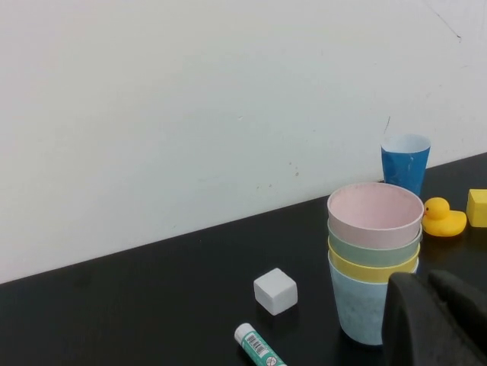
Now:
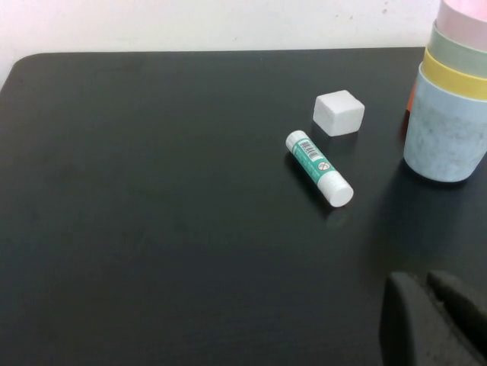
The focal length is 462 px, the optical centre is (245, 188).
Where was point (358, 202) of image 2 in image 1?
out of view
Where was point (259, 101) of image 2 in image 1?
[204, 291]
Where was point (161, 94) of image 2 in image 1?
[114, 306]
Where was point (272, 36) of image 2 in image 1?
[207, 217]
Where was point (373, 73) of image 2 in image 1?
[301, 234]
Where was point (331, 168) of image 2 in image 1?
[278, 362]
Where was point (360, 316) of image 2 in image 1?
out of view
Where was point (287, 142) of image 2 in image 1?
[235, 337]
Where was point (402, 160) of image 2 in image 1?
[340, 329]
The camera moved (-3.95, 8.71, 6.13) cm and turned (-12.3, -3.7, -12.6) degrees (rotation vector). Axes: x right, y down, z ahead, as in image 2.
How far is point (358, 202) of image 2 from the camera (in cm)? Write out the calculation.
In image 1: out of view, so can't triangulate
Depth by eye ≈ 37.6 cm
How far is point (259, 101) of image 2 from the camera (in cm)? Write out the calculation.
In image 1: (204, 291)
Lens distortion: small
With the camera's turn undone = (204, 291) rotated by (12.3, 3.7, 12.6) degrees = (224, 183)
Parallax in y = 183 - 101 = 82 px
Pixels from centre = 183 - 188 = -5 px
Depth = (focal length · move down - pixels from centre · move ahead) / parallax = (462 · 8.71 - (-5) · 6.13) / 82 = (4024.02 - (-30.65)) / 82 = 4054.67 / 82 = 49.4 cm
